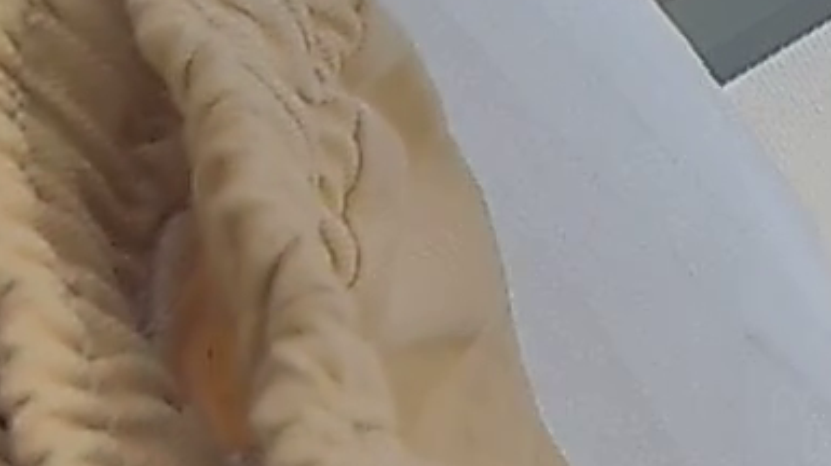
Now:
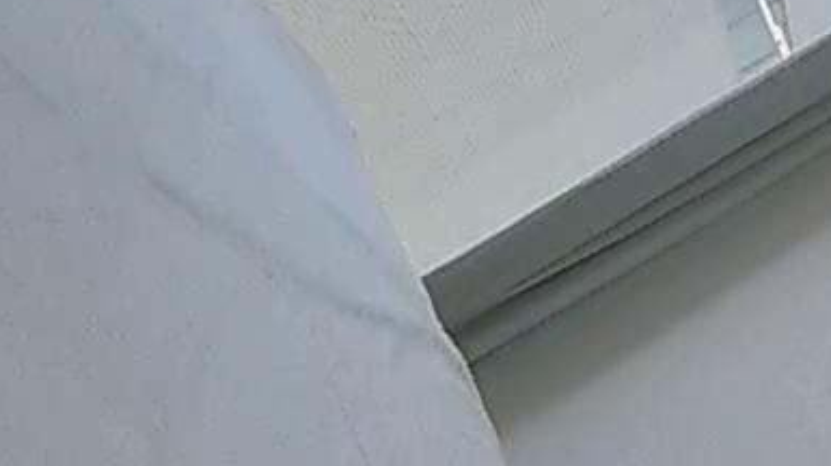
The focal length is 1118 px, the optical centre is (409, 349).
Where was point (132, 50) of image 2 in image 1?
[709, 209]
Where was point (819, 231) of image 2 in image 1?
out of view
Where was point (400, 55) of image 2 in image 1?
out of view
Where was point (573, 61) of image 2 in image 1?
out of view
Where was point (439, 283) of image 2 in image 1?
out of view
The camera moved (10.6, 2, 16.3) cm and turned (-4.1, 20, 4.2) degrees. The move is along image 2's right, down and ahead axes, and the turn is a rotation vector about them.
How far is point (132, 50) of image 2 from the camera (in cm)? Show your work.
In image 1: (709, 209)
Lens distortion: too large to triangulate
Depth by eye ≈ 74.1 cm
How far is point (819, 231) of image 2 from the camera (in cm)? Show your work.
In image 1: out of view, so can't triangulate
Depth by eye ≈ 201.2 cm
